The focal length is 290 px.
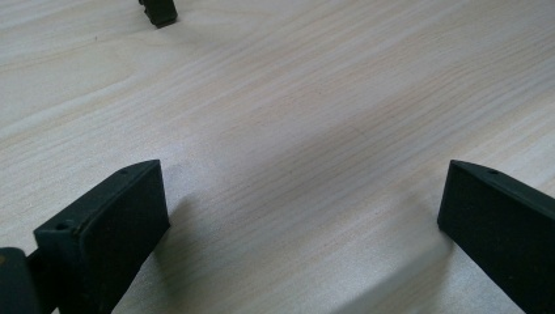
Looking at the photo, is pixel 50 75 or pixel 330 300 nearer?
pixel 330 300

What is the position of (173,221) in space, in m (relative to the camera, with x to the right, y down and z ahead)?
(-0.037, 0.023, 0.101)

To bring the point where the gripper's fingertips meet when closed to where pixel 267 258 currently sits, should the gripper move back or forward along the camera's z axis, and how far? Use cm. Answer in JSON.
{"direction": "back", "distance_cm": 1.8}

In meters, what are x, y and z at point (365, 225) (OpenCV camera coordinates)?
(0.031, 0.024, 0.100)

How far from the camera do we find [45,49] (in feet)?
0.445

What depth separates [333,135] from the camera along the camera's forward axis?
115 mm

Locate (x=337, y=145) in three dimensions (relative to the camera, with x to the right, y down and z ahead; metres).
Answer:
(0.024, -0.005, 0.113)

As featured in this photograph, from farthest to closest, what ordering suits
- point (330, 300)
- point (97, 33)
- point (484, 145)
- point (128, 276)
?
point (97, 33)
point (484, 145)
point (330, 300)
point (128, 276)

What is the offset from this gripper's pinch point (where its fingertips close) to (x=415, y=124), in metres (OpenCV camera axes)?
(0.048, -0.021, 0.004)

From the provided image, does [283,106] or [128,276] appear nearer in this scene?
[128,276]

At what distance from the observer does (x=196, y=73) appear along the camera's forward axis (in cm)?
12.9

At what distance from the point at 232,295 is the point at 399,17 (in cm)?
15.0

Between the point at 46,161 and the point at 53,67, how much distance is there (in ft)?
0.164

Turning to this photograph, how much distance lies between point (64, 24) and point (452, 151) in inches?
7.53

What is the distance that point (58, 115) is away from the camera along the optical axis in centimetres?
11.9

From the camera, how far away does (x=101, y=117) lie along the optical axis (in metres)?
0.119

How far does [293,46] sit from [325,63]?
1.8cm

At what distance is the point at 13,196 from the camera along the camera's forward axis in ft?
0.342

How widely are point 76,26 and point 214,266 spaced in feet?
0.455

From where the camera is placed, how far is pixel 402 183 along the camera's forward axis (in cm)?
10.6

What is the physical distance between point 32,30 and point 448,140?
0.202m

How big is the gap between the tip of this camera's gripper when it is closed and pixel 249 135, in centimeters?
2.7

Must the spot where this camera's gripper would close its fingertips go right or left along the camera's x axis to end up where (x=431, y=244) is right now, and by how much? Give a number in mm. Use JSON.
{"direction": "right", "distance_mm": 43}

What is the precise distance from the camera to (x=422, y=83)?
4.99 inches

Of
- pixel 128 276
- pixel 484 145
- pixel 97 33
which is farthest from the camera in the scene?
pixel 97 33

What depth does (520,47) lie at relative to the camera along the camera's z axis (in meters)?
0.136
